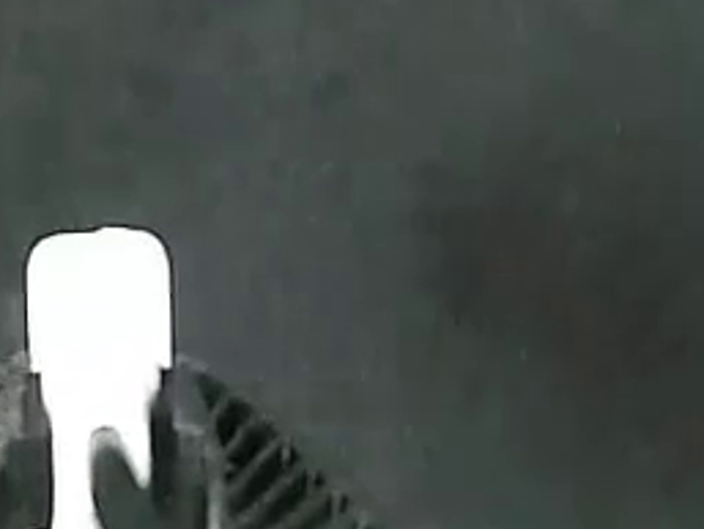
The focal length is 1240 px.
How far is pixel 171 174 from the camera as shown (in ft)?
0.668

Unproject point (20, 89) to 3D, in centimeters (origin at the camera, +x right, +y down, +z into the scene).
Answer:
(-5.5, -2.9, 20.1)

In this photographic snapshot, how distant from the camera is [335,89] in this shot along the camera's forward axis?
0.205 m

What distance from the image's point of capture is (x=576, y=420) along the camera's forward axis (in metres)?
0.210

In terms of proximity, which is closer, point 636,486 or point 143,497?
point 143,497

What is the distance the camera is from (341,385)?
0.679ft

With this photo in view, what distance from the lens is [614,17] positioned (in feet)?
0.678

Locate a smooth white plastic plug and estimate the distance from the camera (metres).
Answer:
(97, 308), 0.125 metres

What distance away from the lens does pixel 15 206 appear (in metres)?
0.202

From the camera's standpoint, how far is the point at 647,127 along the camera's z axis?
8.19 inches

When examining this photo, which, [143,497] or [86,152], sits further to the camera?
[86,152]

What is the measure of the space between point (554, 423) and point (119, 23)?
9.6 cm

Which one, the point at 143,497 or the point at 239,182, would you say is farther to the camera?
the point at 239,182

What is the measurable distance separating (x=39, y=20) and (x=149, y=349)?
0.094m

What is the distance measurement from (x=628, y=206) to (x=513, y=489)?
49 millimetres

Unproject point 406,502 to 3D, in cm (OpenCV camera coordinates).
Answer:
(0.9, 3.9, 20.9)

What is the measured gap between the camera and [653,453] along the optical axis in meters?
0.211

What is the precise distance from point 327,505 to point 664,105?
12.0 cm
